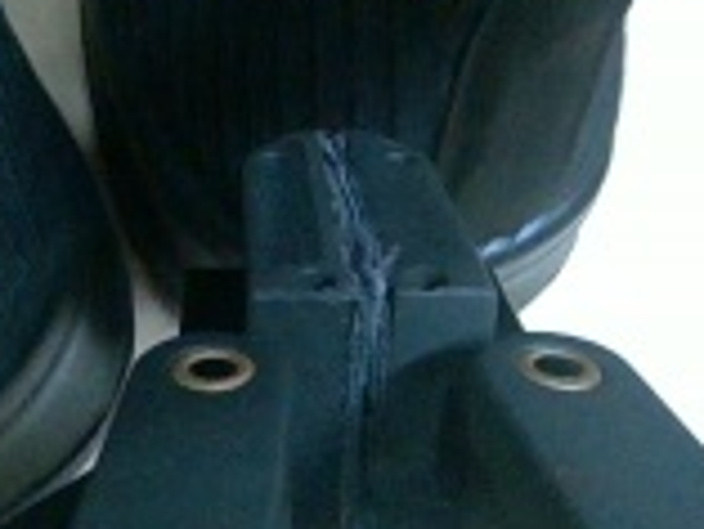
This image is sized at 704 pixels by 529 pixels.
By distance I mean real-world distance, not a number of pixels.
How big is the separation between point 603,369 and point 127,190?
10.7cm

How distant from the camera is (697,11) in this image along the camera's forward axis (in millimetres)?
216

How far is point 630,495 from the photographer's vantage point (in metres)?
0.06

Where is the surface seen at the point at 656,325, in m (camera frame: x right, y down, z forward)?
(0.056, 0.011, 0.189)

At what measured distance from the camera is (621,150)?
0.20 m

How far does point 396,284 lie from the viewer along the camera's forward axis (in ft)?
0.27

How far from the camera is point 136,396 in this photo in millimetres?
71

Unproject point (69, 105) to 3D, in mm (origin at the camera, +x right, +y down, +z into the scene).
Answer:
(-54, -31, 181)

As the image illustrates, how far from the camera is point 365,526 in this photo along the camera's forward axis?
8.8 centimetres

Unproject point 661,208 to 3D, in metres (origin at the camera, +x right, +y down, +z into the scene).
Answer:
(0.060, -0.011, 0.198)

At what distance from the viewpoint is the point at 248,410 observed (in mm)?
70

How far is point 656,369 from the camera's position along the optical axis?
18.6 centimetres

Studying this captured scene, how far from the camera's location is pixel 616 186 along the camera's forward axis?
7.79 inches
